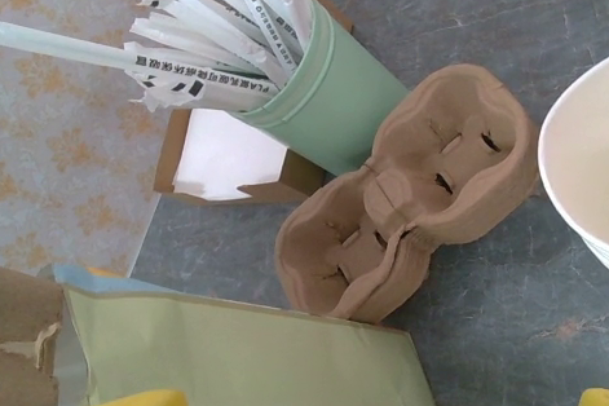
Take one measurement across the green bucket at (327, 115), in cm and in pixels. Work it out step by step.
True span ≈ 9.5 cm
Edge pixels: (292, 149), (362, 47)
Apparent span = √((362 − 292)² + (149 − 47)²) = 124 px
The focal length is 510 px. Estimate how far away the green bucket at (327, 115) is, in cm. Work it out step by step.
Depth = focal length × true span ÷ apparent span = 510 × 9.5 ÷ 124 = 39.1 cm
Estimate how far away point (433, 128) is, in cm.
37.5
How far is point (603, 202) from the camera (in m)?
0.257
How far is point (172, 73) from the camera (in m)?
0.314
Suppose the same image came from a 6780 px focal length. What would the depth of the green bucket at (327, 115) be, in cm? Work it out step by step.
Depth = focal length × true span ÷ apparent span = 6780 × 9.5 ÷ 124 = 519.4 cm
